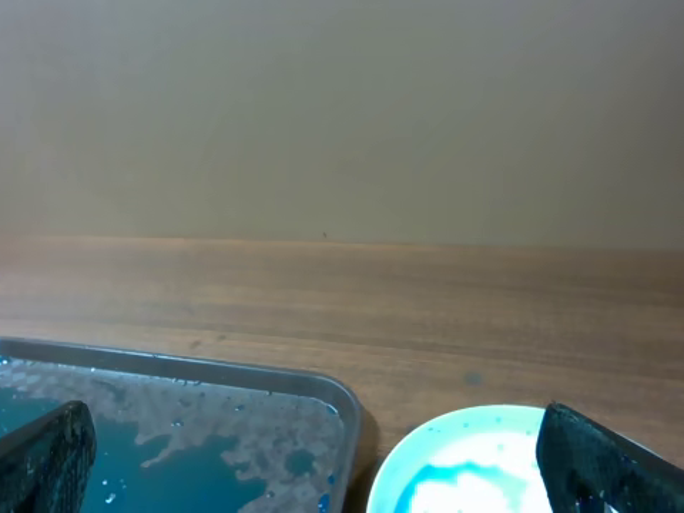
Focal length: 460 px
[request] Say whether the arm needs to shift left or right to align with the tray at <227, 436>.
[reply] left
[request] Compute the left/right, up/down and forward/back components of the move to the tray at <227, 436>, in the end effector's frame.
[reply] 65 mm to the left, 186 mm down, 176 mm forward
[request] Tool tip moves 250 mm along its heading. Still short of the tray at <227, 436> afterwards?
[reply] no
